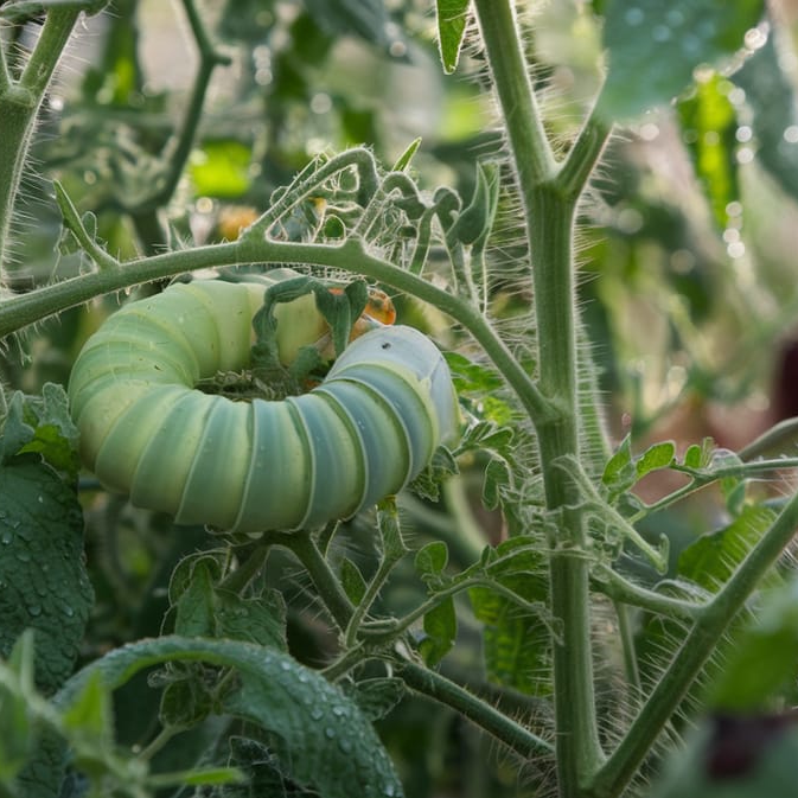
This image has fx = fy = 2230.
**how far away is the green leaf @ column 7, row 555 from the camera in this shot
[A] 136 mm
[B] 449 mm
[C] 815 mm
[D] 247 mm**
D

